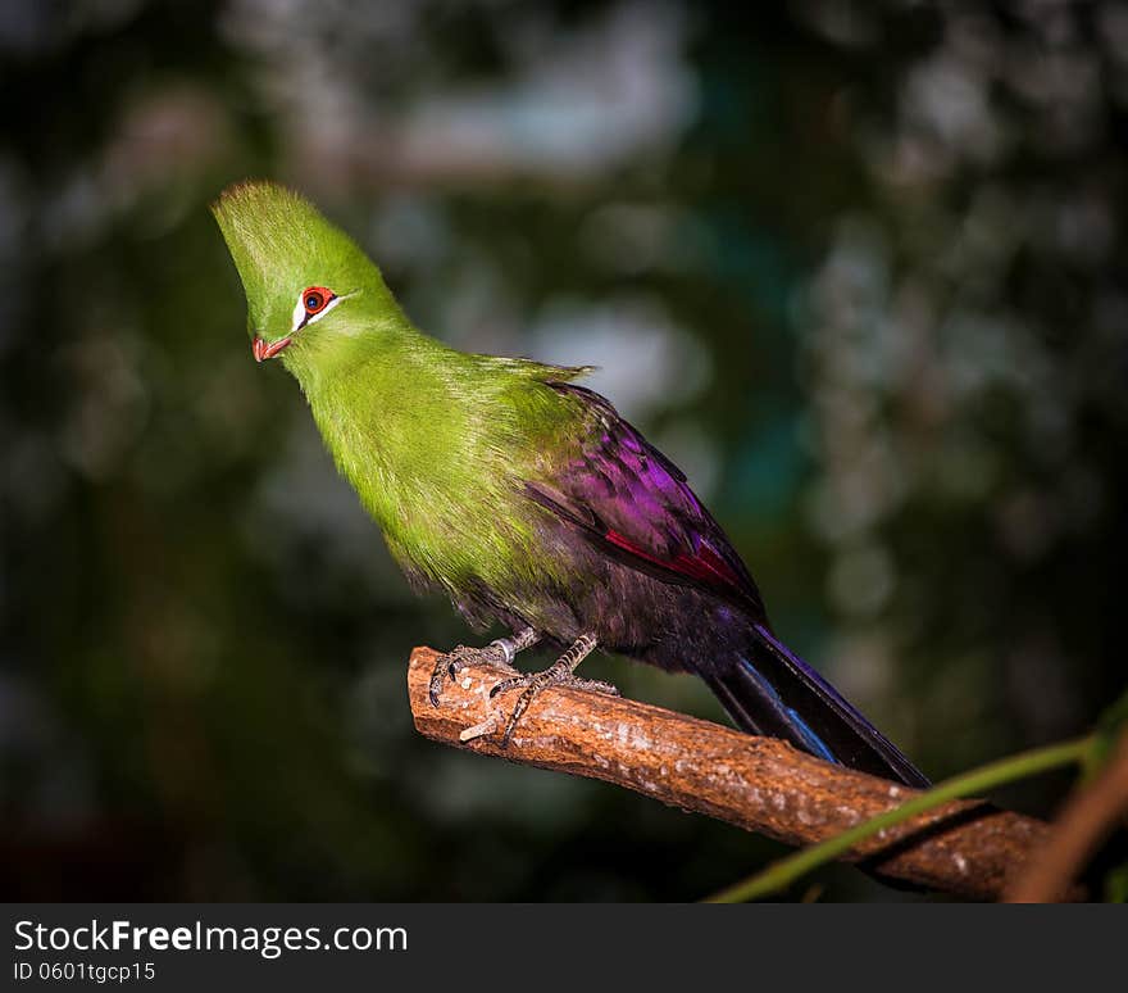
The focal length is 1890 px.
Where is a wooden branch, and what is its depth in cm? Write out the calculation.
Position in the image: (726, 776)
Edge pixels: (408, 684), (1079, 894)
Size in the image = √((1079 − 408)² + (894 − 684)²) = 703 px
True size ≈ 27.8 cm
Depth = focal length × true size ÷ size in the image = 1890 × 27.8 ÷ 703 = 74.7 cm
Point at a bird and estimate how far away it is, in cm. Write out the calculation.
Position in the image: (519, 494)
Edge pixels: (212, 207), (924, 787)
Size in the image = √((924 − 212)² + (787 − 207)²) = 918 px
True size ≈ 39.4 cm
Depth = focal length × true size ÷ size in the image = 1890 × 39.4 ÷ 918 = 81.1 cm
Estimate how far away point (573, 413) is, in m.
0.831
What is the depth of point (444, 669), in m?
0.838
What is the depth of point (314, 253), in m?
0.745
